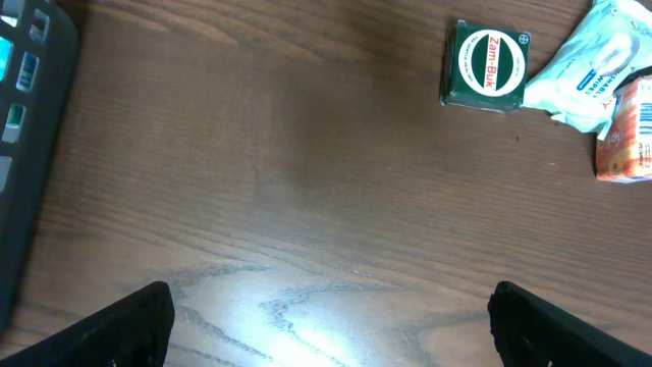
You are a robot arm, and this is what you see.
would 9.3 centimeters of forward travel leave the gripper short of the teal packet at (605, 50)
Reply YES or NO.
YES

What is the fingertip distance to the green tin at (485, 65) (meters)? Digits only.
0.248

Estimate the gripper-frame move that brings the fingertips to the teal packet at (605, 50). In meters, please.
right 0.223, up 0.053 and forward 0.214

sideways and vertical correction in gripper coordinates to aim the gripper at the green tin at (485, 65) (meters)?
right 0.126 and up 0.041

